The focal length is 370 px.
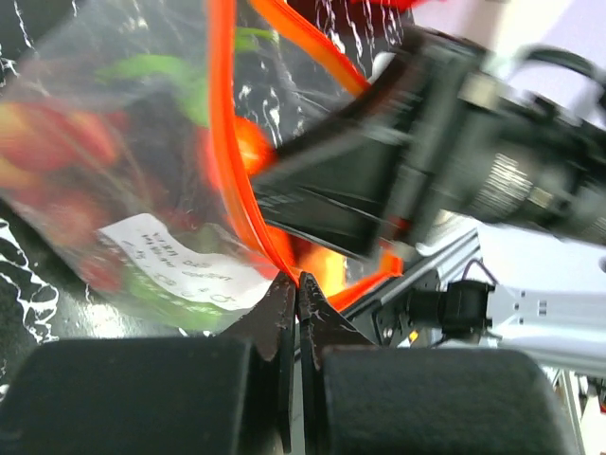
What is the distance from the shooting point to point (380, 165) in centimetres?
16.5

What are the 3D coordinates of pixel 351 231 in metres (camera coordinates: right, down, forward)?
(0.024, 0.000, 0.184)

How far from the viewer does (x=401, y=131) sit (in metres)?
0.152

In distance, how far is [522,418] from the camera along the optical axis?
3.1 centimetres

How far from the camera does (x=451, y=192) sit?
15.8cm

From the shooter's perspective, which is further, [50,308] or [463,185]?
[50,308]

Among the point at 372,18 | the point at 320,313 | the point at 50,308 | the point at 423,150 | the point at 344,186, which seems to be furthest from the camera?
the point at 372,18

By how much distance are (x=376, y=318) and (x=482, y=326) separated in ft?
0.478

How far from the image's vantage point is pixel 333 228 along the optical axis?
0.187m

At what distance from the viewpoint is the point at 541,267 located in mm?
763

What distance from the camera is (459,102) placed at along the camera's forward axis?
13.7cm

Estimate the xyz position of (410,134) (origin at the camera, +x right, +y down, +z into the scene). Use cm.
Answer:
(4.4, -4.0, 15.1)

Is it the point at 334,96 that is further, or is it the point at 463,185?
the point at 334,96

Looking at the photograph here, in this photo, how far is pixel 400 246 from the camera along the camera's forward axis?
0.179 metres

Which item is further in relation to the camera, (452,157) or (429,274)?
(429,274)

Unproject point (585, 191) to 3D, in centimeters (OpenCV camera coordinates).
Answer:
(12.4, -1.8, 16.1)

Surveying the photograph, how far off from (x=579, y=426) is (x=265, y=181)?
1457mm

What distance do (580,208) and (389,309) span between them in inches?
17.20

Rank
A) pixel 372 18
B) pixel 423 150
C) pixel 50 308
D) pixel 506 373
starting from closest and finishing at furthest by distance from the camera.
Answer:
pixel 506 373 < pixel 423 150 < pixel 50 308 < pixel 372 18

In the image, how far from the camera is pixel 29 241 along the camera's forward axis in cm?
28.8

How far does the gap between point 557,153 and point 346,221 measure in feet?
0.317

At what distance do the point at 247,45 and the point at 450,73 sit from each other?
1.231 feet

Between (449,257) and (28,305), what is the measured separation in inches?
26.60
